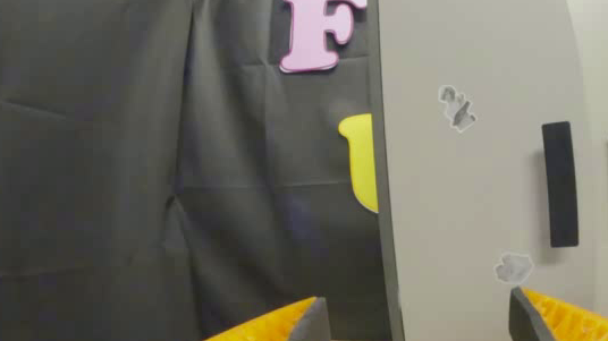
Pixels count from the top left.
**Question:** Compare the depth of pixel [405, 154] and pixel [360, 249]. Which is farther?
**Answer:** pixel [360, 249]

**Question:** Depth check: is pixel [245, 6] in front of pixel [126, 104] from the camera's point of view?
**Answer:** no

**Question:** What's the range from the camera to pixel [199, 2], in millimetres? Number only.
**Answer:** 1145

**Question:** Could you estimate how far pixel [359, 293] is from the camera, in millimetres? Number only.
**Answer:** 1015

**Question:** What's the range from the camera to pixel [314, 154], in millimetres? Number only.
**Answer:** 1045

